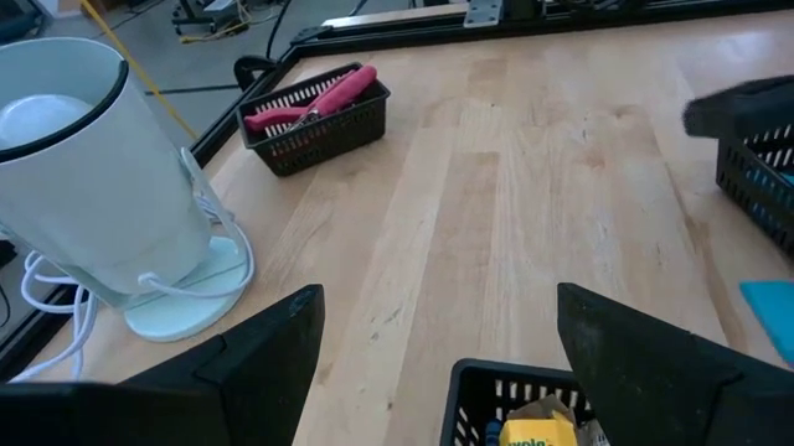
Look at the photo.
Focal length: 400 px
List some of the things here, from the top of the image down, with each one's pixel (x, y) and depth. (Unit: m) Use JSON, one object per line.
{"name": "pink handled pliers", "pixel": [346, 88], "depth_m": 0.442}
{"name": "black plastic basket", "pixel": [287, 150], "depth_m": 0.422}
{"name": "black plastic basket", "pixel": [751, 170], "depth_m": 0.278}
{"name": "white desk lamp", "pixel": [91, 181], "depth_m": 0.218}
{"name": "black plastic basket", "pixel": [480, 392], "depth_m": 0.206}

